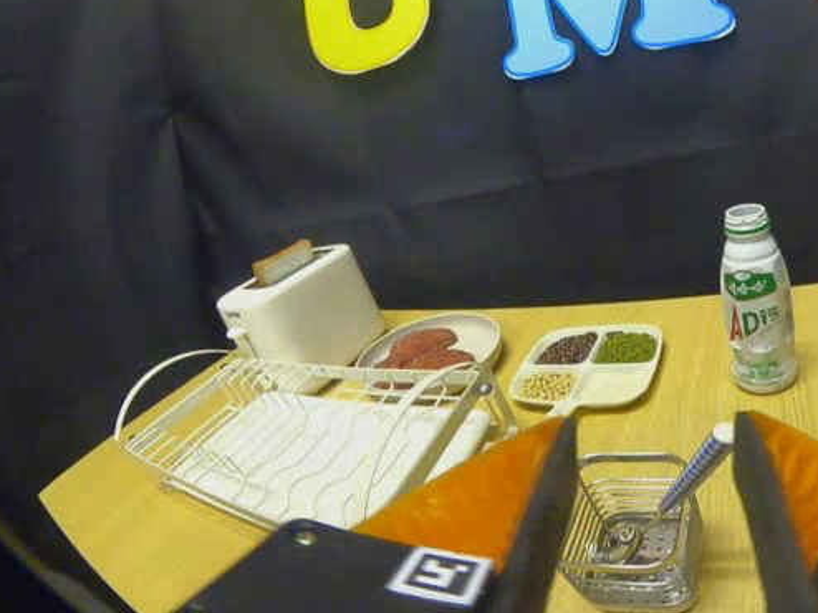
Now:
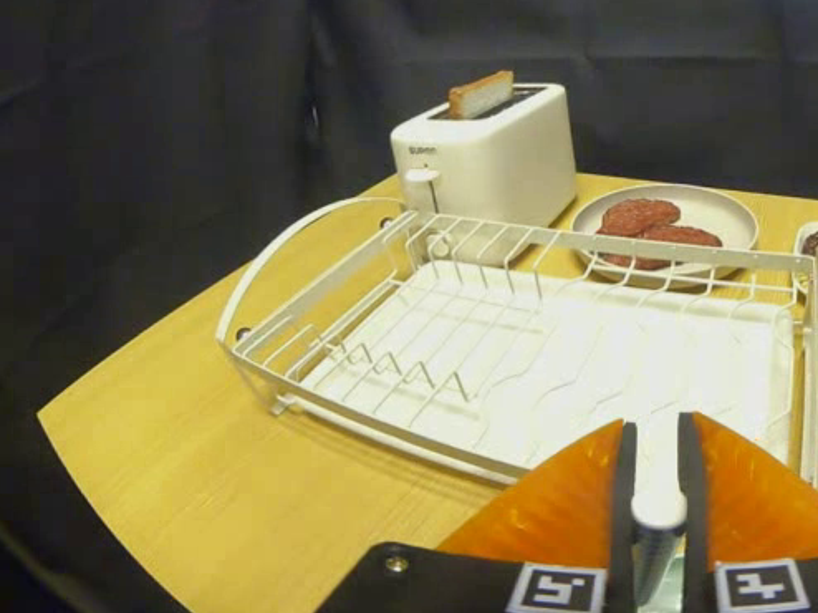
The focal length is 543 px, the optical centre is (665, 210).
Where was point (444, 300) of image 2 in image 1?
[268, 419]
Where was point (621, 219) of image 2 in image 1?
[404, 348]
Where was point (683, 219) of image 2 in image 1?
[454, 342]
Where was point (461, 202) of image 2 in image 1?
[267, 350]
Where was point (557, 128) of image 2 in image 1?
[348, 280]
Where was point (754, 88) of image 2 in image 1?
[524, 207]
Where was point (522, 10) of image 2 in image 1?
[334, 171]
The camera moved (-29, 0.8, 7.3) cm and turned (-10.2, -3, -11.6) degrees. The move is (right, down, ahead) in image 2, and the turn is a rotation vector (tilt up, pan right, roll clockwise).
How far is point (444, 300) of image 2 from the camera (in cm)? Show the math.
In image 1: (268, 419)
Lens distortion: too large to triangulate
Depth ~ 46.3 cm
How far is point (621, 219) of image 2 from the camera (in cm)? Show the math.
In image 1: (404, 348)
Lens distortion: too large to triangulate
Depth ~ 61.9 cm
